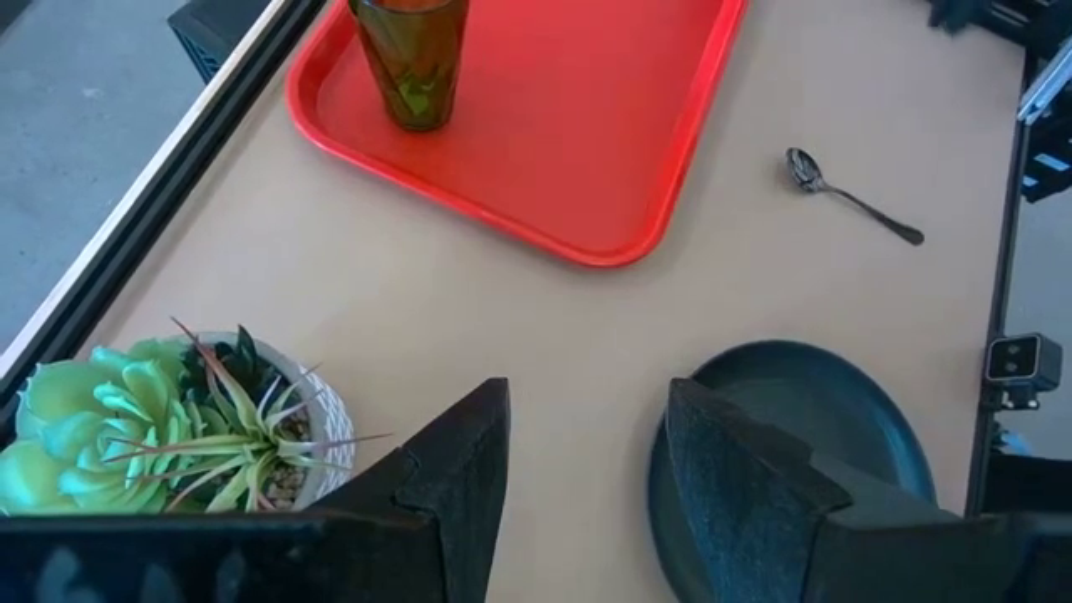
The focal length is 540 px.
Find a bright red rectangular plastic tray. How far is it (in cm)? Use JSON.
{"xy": [556, 158], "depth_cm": 50.6}
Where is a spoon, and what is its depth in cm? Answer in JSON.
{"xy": [806, 173], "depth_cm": 54.3}
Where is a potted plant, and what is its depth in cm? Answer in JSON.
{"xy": [191, 424], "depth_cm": 26.3}
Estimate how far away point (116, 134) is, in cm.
131.2
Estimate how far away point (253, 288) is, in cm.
43.7
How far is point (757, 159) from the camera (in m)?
0.550
